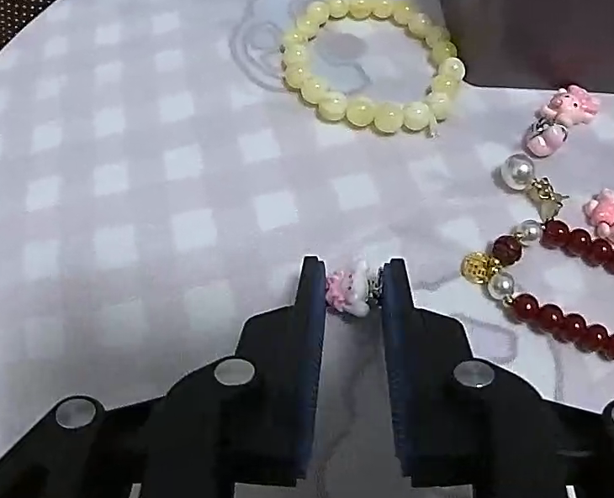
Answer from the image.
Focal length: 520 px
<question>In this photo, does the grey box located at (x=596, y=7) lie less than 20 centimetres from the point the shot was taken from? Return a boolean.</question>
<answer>True</answer>
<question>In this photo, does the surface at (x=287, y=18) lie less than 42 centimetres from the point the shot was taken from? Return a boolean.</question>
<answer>True</answer>
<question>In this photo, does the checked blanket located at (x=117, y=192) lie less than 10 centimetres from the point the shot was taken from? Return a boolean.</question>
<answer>False</answer>
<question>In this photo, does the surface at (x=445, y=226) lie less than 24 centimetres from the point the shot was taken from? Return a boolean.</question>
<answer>True</answer>
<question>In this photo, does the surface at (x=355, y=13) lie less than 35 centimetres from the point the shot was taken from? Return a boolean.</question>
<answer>True</answer>
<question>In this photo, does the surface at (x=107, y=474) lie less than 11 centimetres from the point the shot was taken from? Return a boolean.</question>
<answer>True</answer>
